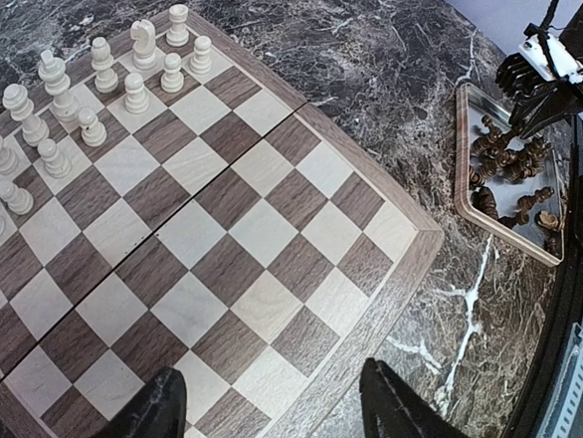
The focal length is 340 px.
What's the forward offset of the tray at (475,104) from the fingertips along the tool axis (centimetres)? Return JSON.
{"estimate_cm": 28.7}
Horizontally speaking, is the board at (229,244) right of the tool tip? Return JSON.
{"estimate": false}
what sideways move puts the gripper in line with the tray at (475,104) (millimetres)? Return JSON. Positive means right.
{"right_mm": 236}
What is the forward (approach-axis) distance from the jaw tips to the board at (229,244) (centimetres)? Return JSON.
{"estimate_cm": 10.1}
